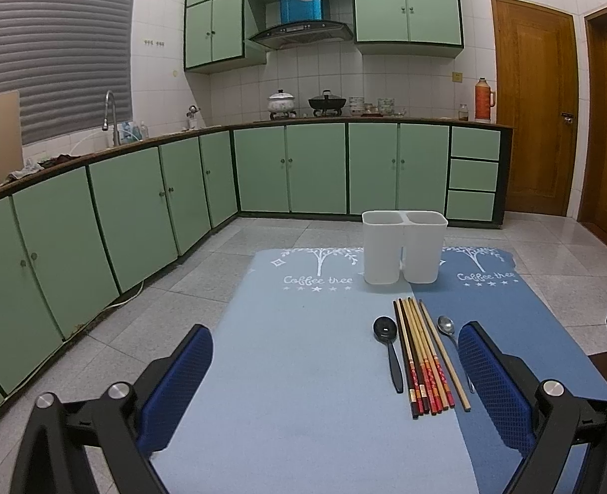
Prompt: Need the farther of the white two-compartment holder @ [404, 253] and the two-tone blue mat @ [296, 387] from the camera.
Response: the white two-compartment holder

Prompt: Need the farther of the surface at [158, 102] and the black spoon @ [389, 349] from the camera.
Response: the surface at [158, 102]

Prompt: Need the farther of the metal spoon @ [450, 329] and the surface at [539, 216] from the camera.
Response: the surface at [539, 216]

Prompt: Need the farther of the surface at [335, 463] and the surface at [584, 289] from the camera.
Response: the surface at [584, 289]

